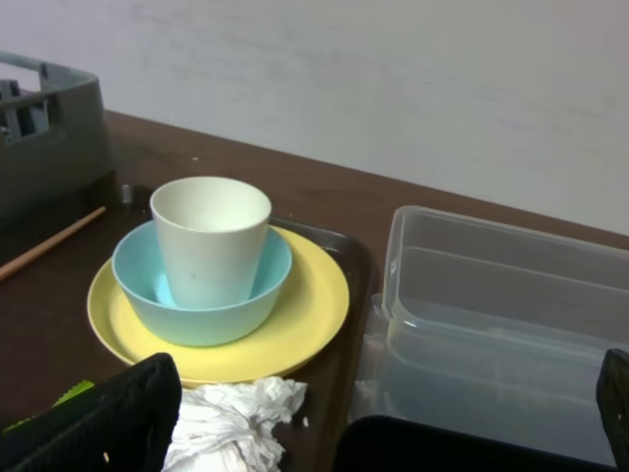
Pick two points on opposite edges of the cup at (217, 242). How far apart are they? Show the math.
Real size: about 6.5 cm
Edges: (159, 242), (264, 242)
Apparent size = 264 - 159 = 105 px
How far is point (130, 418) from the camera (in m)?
0.08
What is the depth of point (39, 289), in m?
0.31
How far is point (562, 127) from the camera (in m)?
0.55
